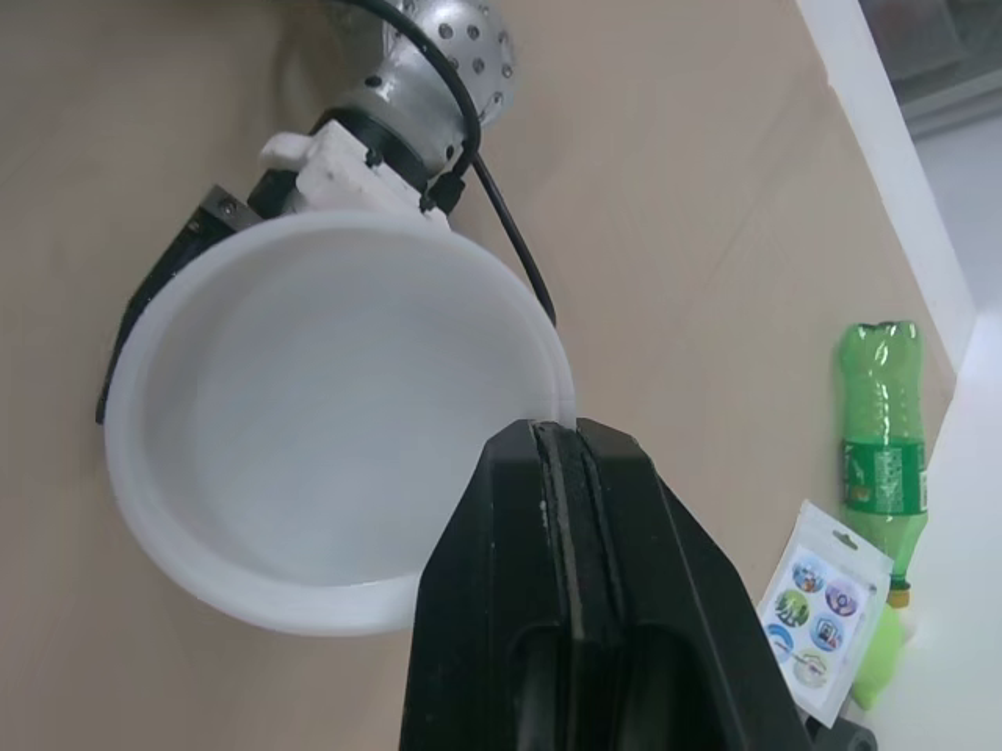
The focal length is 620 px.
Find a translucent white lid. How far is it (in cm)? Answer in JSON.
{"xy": [315, 407], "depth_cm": 10.6}
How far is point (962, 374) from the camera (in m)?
0.705
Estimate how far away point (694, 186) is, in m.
0.435
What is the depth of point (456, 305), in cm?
10.1
